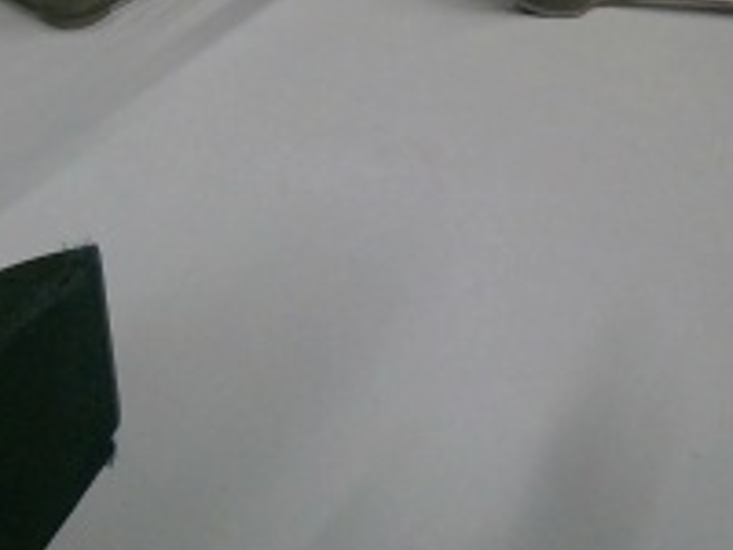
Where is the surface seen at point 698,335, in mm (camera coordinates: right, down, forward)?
(76, 14, 178)

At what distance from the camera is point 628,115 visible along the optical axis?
22.4 centimetres

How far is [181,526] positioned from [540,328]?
84 millimetres

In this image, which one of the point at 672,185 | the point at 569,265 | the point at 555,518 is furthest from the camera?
the point at 672,185

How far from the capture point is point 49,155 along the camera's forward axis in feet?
0.639

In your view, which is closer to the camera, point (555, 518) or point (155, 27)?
point (555, 518)

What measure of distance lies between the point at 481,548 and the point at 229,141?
115mm

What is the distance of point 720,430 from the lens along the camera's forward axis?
0.164 m

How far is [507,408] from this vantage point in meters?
0.163

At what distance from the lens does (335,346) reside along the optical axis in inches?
6.65

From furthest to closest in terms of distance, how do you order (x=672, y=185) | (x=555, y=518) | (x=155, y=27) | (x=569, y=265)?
1. (x=155, y=27)
2. (x=672, y=185)
3. (x=569, y=265)
4. (x=555, y=518)

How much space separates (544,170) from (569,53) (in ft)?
0.181

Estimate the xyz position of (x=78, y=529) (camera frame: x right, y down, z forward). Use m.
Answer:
(-0.049, 0.043, 0.142)

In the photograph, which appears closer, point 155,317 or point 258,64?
point 155,317

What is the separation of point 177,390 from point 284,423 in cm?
2.2

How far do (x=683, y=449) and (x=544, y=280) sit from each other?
0.157 ft

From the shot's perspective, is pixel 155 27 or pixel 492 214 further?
pixel 155 27

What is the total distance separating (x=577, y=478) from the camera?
0.155m

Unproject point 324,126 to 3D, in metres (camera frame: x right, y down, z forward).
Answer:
(-0.011, -0.039, 0.210)

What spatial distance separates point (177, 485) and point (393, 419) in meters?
0.042

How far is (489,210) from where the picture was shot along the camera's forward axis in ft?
0.643

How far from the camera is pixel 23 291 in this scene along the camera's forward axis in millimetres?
76

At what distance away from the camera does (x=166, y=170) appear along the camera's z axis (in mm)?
195
